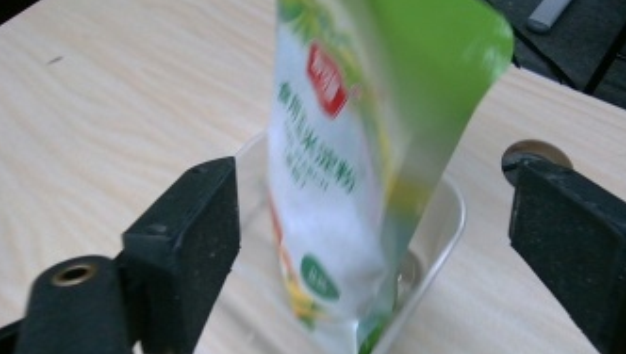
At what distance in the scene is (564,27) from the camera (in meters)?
1.143

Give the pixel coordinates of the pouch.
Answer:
(345, 149)

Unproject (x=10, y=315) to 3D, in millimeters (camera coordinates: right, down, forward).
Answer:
(-203, 93, 292)

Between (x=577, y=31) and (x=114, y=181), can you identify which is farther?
(x=577, y=31)

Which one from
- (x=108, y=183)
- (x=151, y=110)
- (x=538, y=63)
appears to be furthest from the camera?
(x=538, y=63)

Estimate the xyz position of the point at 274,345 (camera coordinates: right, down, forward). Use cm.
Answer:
(-2.3, 10.2, 25.4)

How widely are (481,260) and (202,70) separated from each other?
0.946 feet

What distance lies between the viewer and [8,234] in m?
0.325

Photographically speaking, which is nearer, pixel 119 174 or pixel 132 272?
pixel 132 272

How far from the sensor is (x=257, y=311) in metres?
0.265

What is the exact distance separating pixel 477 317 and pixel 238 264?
15.5cm

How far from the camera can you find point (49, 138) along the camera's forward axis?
369 mm

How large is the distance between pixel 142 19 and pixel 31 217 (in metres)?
0.227

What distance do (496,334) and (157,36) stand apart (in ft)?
1.303

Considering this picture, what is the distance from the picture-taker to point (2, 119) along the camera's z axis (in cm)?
39.0

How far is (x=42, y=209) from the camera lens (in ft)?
1.090

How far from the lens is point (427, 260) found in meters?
0.258

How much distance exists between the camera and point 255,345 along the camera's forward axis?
25.5 centimetres
